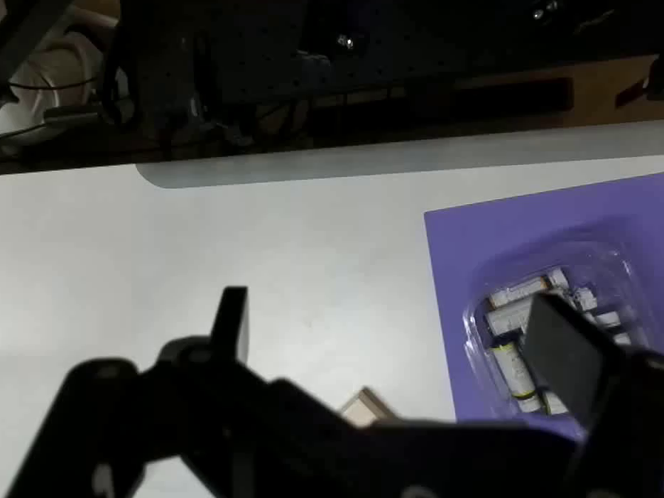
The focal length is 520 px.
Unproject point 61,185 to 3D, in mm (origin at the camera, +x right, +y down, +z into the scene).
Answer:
(-352, -83, 654)

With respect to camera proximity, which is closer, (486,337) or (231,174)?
(486,337)

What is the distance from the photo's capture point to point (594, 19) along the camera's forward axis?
0.545 m

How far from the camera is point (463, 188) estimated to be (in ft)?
1.870

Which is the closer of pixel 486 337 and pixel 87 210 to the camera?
pixel 486 337

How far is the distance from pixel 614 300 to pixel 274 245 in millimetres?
363

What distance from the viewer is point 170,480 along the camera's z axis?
0.675 metres

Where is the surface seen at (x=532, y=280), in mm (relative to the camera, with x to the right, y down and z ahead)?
(204, 32, 550)

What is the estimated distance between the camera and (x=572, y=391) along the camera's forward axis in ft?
0.459

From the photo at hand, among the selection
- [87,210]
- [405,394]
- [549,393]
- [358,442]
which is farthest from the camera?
[87,210]

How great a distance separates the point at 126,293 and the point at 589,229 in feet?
1.775

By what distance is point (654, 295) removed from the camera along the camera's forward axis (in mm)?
549

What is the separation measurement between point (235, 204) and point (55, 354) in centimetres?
33.4

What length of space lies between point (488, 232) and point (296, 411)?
0.512 metres

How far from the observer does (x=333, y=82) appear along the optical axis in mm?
607

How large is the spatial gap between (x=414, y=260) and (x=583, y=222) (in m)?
0.172

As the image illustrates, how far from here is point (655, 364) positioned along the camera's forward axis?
0.120 meters

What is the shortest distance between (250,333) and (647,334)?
1.390 ft

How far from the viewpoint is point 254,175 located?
1.997ft

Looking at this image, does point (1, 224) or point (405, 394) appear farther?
point (1, 224)

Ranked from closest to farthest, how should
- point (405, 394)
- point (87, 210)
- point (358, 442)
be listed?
point (358, 442)
point (405, 394)
point (87, 210)

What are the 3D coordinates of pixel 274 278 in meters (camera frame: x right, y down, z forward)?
(-0.069, 0.036, 0.618)

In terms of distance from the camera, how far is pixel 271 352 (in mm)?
629
